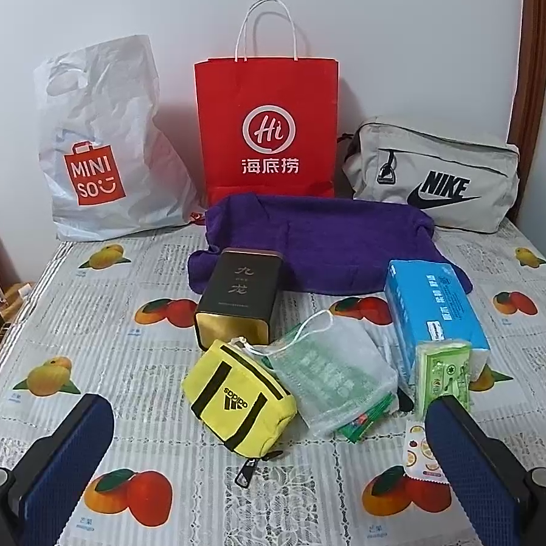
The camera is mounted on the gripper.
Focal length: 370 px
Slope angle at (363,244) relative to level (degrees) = 2
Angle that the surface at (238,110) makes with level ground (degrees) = 90
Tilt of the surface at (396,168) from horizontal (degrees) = 59
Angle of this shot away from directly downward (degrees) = 53
